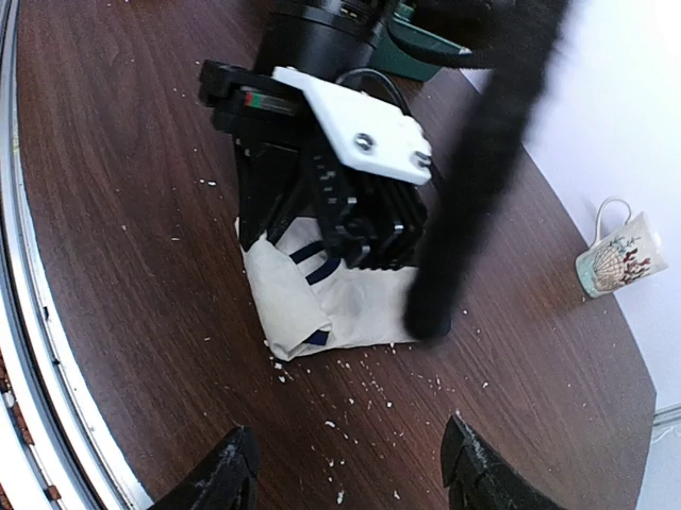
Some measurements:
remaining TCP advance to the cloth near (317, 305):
10 cm
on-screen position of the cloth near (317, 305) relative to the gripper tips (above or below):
above
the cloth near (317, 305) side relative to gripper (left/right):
left
